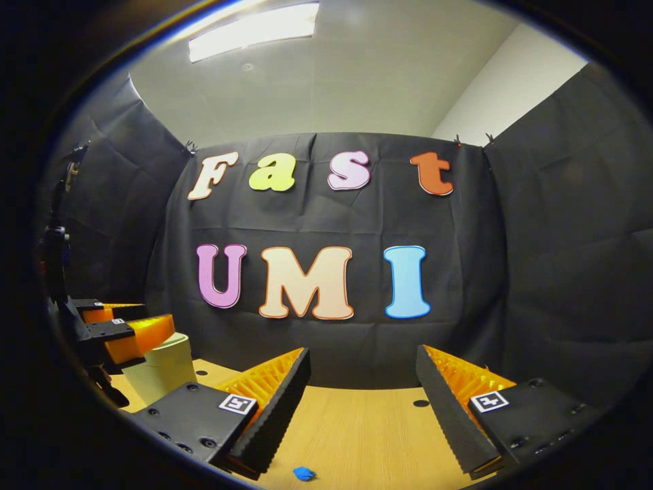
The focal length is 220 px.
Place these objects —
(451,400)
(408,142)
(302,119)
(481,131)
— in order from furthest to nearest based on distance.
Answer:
(302,119), (481,131), (408,142), (451,400)

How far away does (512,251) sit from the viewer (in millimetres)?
645

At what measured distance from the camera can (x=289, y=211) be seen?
910mm

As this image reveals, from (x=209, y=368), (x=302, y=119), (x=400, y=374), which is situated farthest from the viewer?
(x=302, y=119)

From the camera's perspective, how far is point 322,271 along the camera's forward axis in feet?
2.608

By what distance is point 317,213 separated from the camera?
2.929 ft

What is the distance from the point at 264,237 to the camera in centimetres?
87.2

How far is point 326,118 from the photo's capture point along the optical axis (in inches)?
88.97

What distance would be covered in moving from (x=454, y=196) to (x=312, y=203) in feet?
2.102

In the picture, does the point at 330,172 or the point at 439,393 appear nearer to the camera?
the point at 439,393

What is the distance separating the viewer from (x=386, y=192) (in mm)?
890

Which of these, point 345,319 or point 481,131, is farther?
point 481,131

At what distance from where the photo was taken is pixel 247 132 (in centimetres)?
250.3

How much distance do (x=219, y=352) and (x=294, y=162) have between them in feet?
3.456

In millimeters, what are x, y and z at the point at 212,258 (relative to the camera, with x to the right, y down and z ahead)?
(-515, 65, 874)

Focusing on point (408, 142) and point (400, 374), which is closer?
point (400, 374)

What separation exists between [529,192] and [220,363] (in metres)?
1.555

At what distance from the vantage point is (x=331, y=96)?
1894 millimetres

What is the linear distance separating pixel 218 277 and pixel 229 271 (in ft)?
0.237

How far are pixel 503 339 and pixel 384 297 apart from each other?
21.79 inches

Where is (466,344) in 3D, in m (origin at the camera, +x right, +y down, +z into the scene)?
(0.515, 0.434, 0.616)

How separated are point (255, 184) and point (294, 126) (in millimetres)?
2027

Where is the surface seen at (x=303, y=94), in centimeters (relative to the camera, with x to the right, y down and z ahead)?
(-36.3, -189.4, 185.6)
